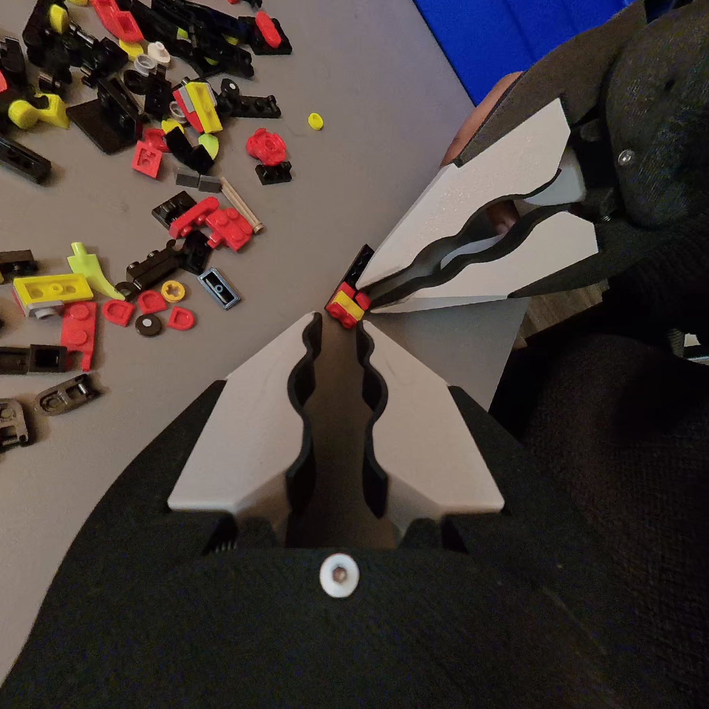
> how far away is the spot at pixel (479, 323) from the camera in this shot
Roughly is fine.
I'd estimate 0.24 m.
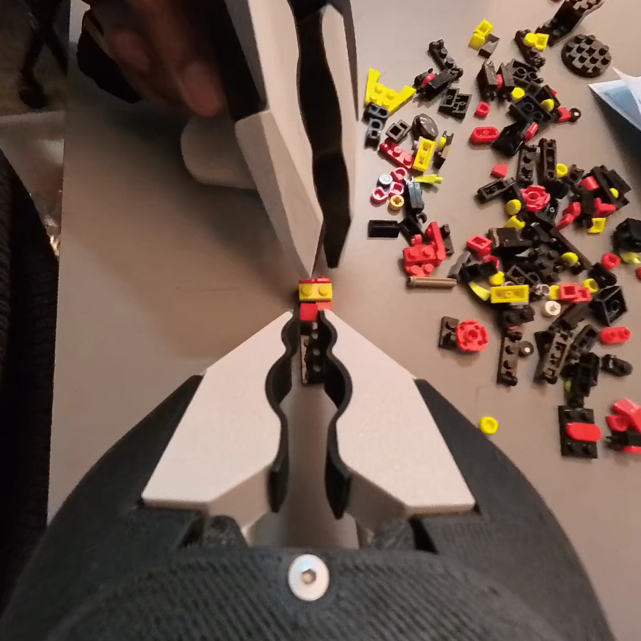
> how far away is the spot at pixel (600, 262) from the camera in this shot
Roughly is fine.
I'd estimate 0.20 m.
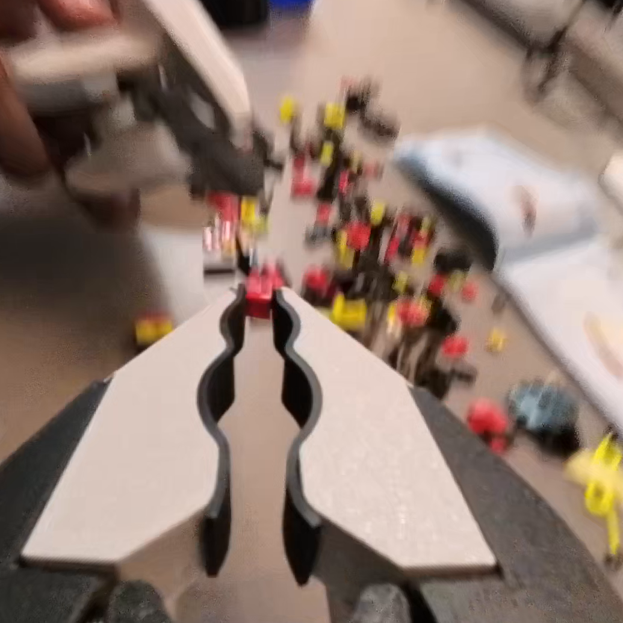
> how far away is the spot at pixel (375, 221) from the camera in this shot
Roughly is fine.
I'd estimate 0.31 m.
